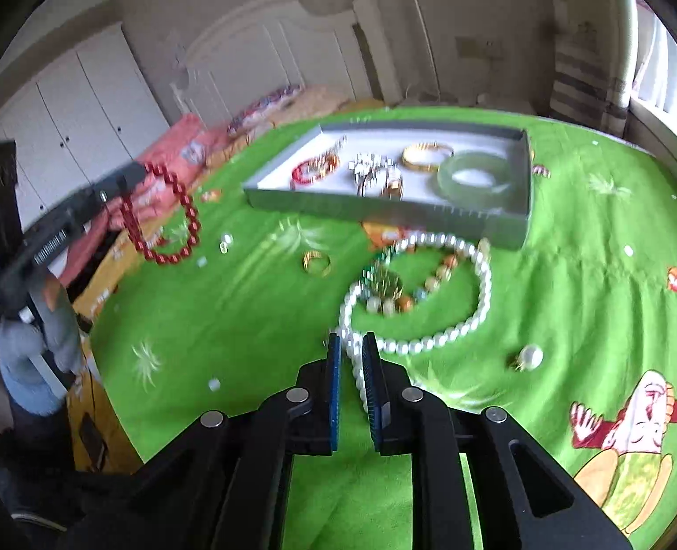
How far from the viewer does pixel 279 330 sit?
196 millimetres

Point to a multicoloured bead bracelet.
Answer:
[399, 289]

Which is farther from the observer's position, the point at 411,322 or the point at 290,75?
the point at 290,75

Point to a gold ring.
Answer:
(316, 263)

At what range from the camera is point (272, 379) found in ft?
0.562

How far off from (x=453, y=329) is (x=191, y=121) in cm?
147.2

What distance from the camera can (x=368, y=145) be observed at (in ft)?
1.114

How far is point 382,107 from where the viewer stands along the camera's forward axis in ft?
2.960

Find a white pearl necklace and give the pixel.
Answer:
(483, 304)

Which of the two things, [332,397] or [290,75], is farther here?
[290,75]

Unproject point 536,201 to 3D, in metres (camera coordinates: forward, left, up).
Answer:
(0.192, -0.179, 0.067)

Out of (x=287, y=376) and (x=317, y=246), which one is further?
(x=317, y=246)

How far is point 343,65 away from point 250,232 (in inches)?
41.59

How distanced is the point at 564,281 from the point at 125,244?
141.5cm

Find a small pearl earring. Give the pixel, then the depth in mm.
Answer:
(530, 357), 116 mm

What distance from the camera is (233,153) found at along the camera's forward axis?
99.8 centimetres

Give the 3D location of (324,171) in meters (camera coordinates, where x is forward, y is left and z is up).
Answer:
(0.313, 0.017, 0.126)

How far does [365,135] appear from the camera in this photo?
34.6 cm

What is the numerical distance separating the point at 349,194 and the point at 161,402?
0.244m

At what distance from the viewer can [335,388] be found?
8.5 centimetres

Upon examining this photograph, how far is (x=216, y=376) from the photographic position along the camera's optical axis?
0.185 metres
